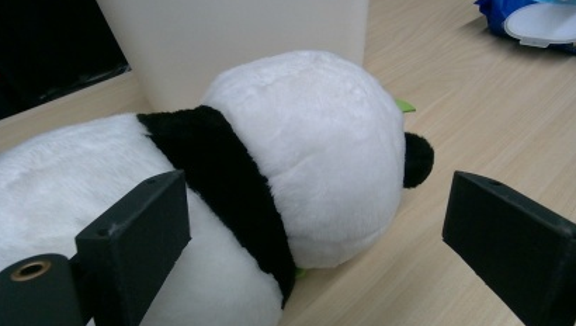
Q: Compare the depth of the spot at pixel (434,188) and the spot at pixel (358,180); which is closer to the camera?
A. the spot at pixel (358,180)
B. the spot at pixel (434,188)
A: A
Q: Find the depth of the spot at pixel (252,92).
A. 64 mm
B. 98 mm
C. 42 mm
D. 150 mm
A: D
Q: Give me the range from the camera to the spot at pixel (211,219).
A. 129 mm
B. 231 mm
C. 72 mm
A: A
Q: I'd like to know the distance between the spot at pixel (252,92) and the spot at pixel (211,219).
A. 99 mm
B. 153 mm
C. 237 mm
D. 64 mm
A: D
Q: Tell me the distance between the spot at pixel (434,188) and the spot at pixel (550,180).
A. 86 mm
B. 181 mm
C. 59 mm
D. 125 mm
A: A
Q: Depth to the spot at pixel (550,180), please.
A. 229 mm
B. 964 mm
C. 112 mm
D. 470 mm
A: A
